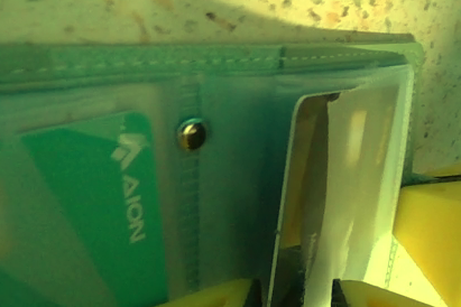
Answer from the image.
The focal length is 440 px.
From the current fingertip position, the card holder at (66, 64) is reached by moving 1.4 inches to the left, 2.1 inches up and 0.2 inches back.
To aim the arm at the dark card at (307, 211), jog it 0.1 inches to the right and 0.6 inches up.
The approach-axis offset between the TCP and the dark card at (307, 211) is 0.5 inches.
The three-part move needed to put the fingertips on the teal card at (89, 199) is 1.2 inches to the left, 1.4 inches up and 0.5 inches back.
